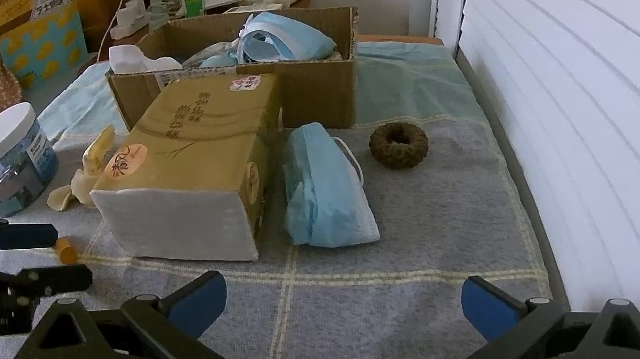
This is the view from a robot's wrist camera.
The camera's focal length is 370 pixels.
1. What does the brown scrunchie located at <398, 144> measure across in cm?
4.1 centimeters
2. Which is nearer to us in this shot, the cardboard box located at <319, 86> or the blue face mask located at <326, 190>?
The blue face mask
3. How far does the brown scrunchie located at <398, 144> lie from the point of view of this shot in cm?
25.0 centimeters
